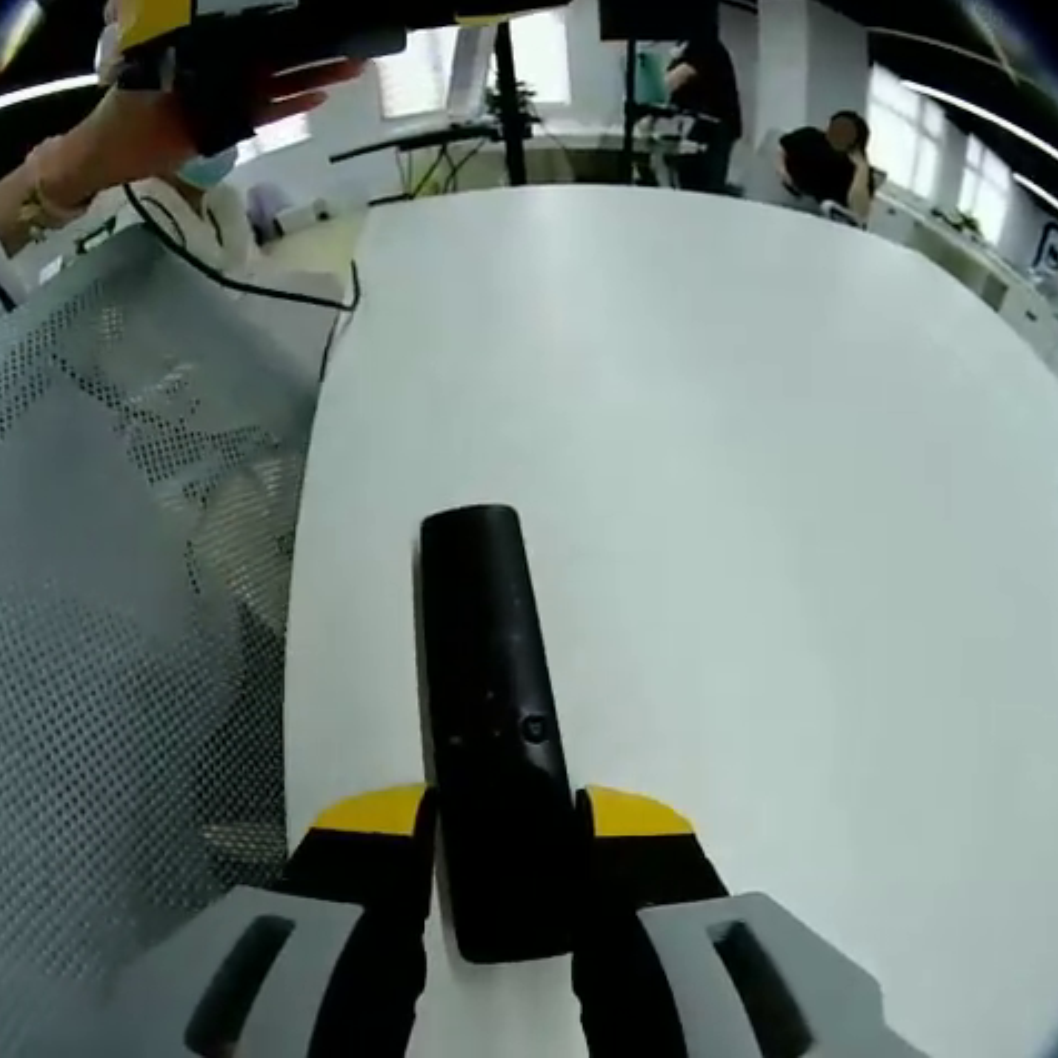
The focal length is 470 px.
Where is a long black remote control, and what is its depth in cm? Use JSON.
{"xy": [503, 785], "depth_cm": 11.4}
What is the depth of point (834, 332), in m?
0.28
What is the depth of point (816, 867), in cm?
10.2
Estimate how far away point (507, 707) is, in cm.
12.5
